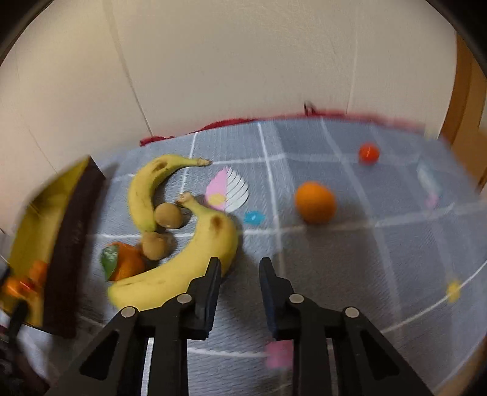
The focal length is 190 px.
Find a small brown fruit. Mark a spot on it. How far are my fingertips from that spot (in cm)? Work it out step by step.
Where the fingertips would meet: at (241, 263), depth ≈ 12.9 cm
Small brown fruit: at (168, 215), depth ≈ 16.8 cm
Ahead = object depth - fingertip depth = 16.8 - 12.9 = 3.9 cm
Right of the fingertips ≈ -6.8 cm
Down from the fingertips ≈ -3.4 cm
Total distance = sqrt(ahead^2 + right^2 + down^2) = sqrt(3.9^2 + (-6.8)^2 + (-3.4)^2) = 8.5 cm
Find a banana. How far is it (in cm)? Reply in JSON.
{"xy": [215, 238], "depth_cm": 13.9}
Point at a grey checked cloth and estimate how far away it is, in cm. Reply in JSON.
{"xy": [388, 256], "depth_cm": 13.1}
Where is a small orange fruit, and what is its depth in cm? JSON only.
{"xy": [315, 202], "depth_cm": 14.6}
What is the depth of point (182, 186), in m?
0.215
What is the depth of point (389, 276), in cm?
12.0
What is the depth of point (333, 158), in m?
0.215
